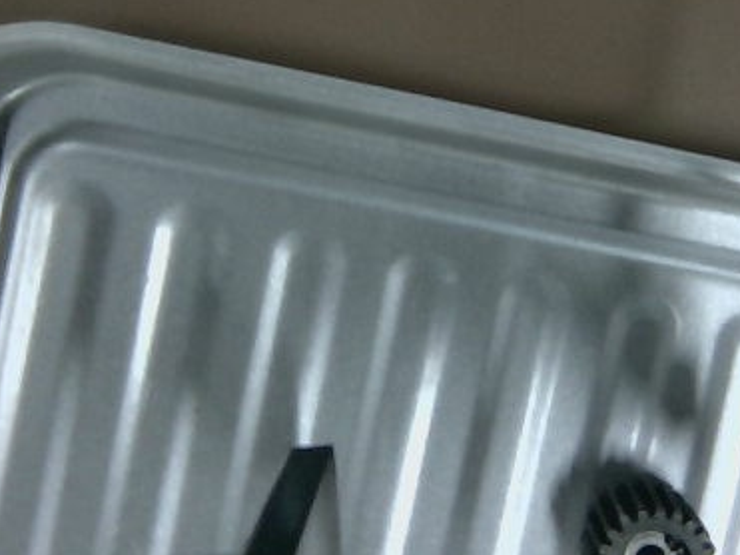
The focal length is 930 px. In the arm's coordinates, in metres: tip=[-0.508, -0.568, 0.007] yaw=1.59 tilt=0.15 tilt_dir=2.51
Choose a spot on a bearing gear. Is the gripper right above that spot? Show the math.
Bearing gear: pixel (649, 548)
Spot straight below the gripper: (545, 470)
Offset right in the picture ≈ 0.017 m
Offset up in the picture ≈ -0.011 m
Picture right, in the arm's axes = (cos(yaw), sin(yaw)) = (cos(1.59), sin(1.59)) = (-0.019, 1.000)
Picture up, in the arm's axes = (-sin(yaw), cos(yaw)) = (-1.000, -0.019)
Move = offset right * picture right + offset up * picture up = 0.017 * (-0.019, 1.000) + (-0.011) * (-1.000, -0.019) = (0.011, 0.017) m
Target = tip + move = (-0.508, -0.568) + (0.011, 0.017) = (-0.497, -0.551) m
Length of the move = sqrt(0.011^2 + 0.017^2) = 0.02025 m
Lined up (within 0.02 m)? 0.02025 >= 0.02, so no
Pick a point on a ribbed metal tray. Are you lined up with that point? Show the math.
Ribbed metal tray: pixel (148, 266)
Spot straight below the gripper: (545, 470)
Offset right in the picture ≈ -0.069 m
Offset up in the picture ≈ 0.038 m
Picture right, in the arm's axes = (cos(yaw), sin(yaw)) = (cos(1.59), sin(1.59)) = (-0.019, 1.000)
Picture up, in the arm's axes = (-sin(yaw), cos(yaw)) = (-1.000, -0.019)
Move = offset right * picture right + offset up * picture up = -0.069 * (-0.019, 1.000) + 0.038 * (-1.000, -0.019) = (-0.037, -0.070) m
Target = tip + move = (-0.508, -0.568) + (-0.037, -0.070) = (-0.545, -0.638) m
Length of the move = sqrt((-0.037)^2 + (-0.070)^2) = 0.079 m
Lined up (within 0.02 m)? 0.079 >= 0.02, so no
